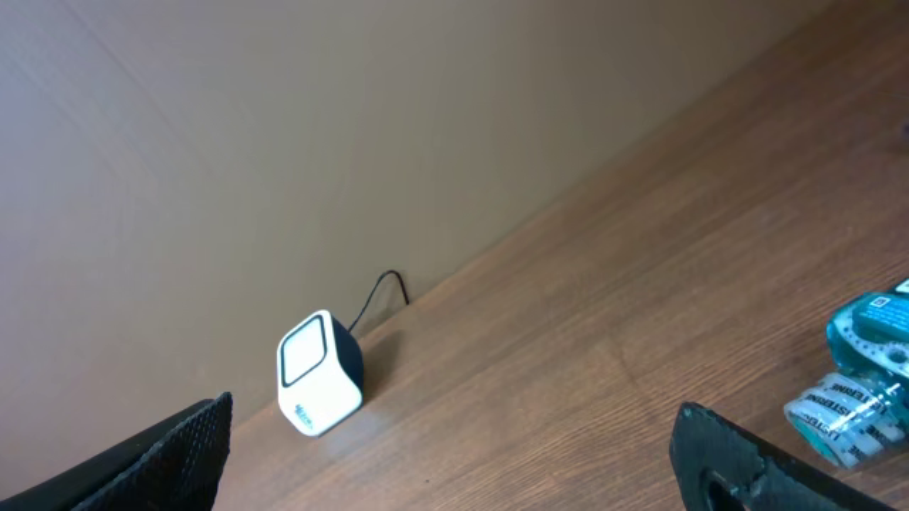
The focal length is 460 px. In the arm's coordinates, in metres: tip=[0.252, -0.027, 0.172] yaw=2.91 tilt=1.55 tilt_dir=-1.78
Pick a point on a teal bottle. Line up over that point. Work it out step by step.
Teal bottle: pixel (847, 413)
Where the gripper would land: below the picture
Offset right in the picture: about 0.089 m
Offset up in the picture: about 0.069 m
Picture right, in the arm's axes = (cos(yaw), sin(yaw)) = (cos(2.91), sin(2.91)) = (-0.973, 0.230)
Picture up, in the arm's axes = (-sin(yaw), cos(yaw)) = (-0.230, -0.973)
Move = offset right * picture right + offset up * picture up = 0.089 * (-0.973, 0.230) + 0.069 * (-0.230, -0.973) = (-0.102, -0.047) m
Goal = tip + move = (0.252, -0.027) + (-0.102, -0.047) = (0.150, -0.074) m
Distance to move = sqrt((-0.102)^2 + (-0.047)^2) = 0.112 m
Already lined up (within 0.02 m)? 0.112 >= 0.02, so no
